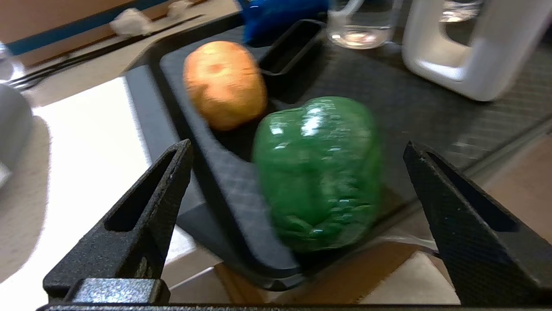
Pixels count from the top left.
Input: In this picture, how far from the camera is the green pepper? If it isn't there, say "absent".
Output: About 14.1 cm.
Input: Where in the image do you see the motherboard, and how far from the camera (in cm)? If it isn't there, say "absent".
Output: absent
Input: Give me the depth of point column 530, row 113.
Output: About 23.0 cm.
